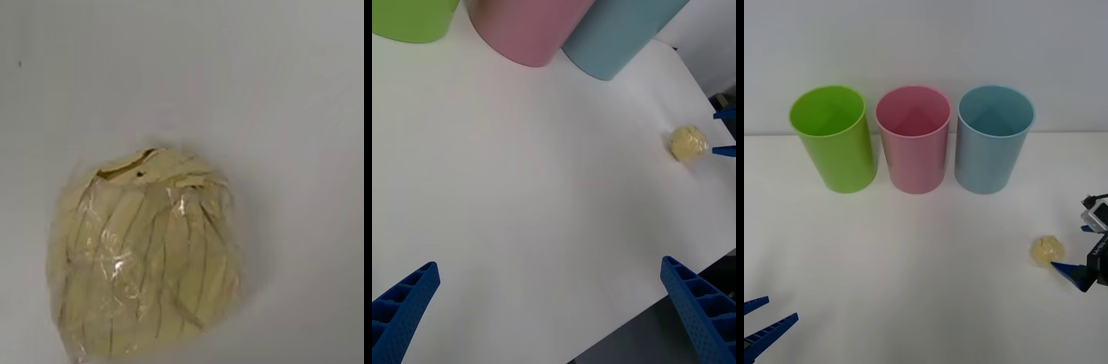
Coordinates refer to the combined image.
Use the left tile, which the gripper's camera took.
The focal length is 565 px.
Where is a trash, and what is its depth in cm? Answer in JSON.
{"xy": [147, 251], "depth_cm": 15.3}
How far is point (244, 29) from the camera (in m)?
0.235
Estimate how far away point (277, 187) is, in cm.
22.1
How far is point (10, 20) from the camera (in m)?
0.230
